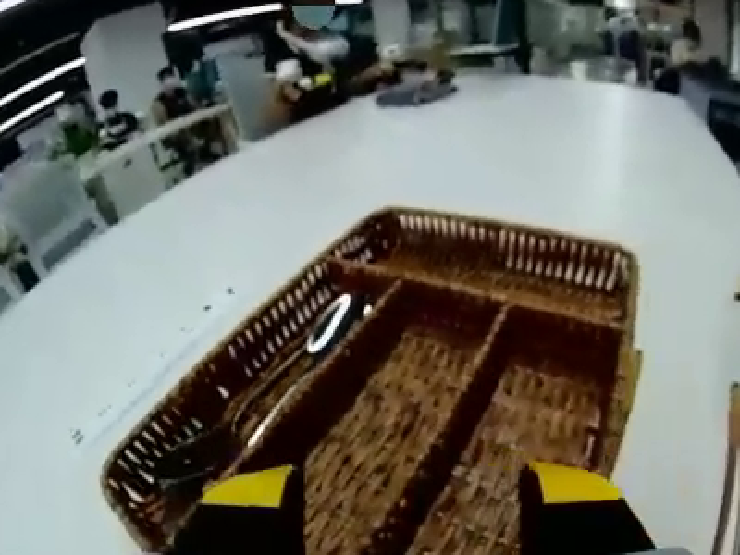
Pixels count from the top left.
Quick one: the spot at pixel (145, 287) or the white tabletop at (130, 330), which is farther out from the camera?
the spot at pixel (145, 287)
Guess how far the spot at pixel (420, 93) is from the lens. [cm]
105.8 cm
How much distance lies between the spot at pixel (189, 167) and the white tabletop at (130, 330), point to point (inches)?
121.9 in
